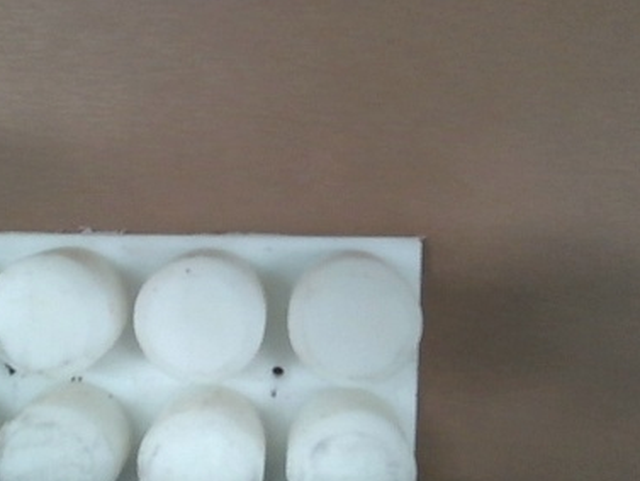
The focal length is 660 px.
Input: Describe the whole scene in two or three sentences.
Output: A pale, straight-edged panel with rows of rounded white knobs fills the lower left of the view. Some of the knobs have faint smudges, and a small dark spot sits between them. The rest of the view is a plain brown surface with a soft shadow on the right.
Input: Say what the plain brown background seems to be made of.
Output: Possibly wood or cardboard
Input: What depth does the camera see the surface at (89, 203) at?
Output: The z-distance from the camera to the surface at (89, 203) is 0.149 m.
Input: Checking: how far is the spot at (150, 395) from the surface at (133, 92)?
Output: Going straight from the spot at (150, 395) to the surface at (133, 92) covers 0.069 m.
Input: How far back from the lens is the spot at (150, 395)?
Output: From the lens, the spot at (150, 395) is about 0.144 m away.
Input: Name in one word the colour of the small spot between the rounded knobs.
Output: Black
